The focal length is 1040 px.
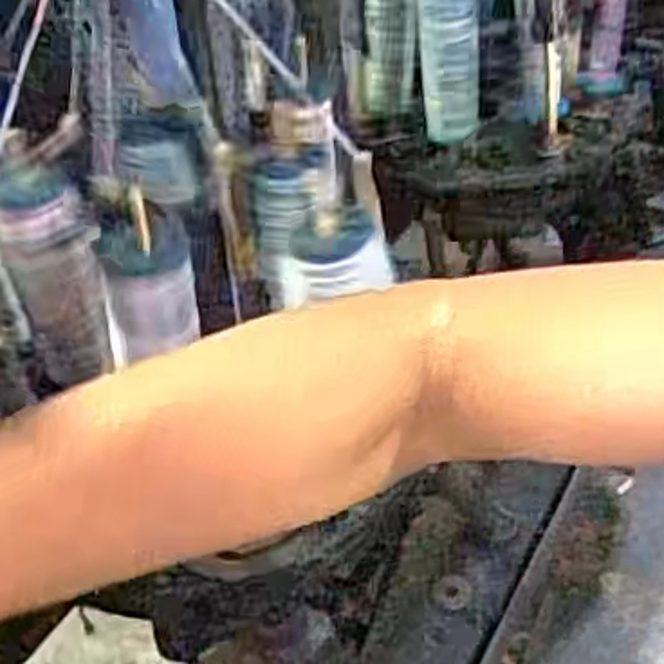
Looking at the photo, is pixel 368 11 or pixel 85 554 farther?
pixel 368 11

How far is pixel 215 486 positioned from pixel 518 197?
657 mm

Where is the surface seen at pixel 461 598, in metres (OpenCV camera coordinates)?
(0.098, 0.201, 0.773)

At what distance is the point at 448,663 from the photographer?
0.767 metres

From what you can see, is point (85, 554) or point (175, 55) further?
point (175, 55)

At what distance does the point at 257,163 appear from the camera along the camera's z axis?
56.2cm

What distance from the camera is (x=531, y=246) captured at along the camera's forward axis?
0.926 metres

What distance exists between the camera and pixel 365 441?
0.309 metres

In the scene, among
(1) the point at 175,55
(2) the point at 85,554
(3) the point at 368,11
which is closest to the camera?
(2) the point at 85,554

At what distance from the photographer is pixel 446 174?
2.909ft

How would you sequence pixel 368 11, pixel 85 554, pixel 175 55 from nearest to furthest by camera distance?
pixel 85 554
pixel 175 55
pixel 368 11

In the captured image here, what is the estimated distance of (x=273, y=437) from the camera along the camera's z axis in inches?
11.65

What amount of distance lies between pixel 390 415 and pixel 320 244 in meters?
0.216

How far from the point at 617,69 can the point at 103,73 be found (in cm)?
57.2

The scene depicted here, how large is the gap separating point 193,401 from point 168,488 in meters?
0.025

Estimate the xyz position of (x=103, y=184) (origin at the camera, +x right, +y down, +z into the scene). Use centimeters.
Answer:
(-11.5, -7.4, 53.4)

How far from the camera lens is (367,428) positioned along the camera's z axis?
307 mm

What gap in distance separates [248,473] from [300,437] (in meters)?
0.018

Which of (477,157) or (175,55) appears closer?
(175,55)

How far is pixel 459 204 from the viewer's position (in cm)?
88.2

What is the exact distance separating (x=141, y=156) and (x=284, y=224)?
0.104 metres

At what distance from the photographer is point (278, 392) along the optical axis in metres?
0.294

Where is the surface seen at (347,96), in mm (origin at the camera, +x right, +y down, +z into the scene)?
(14, -201, 894)
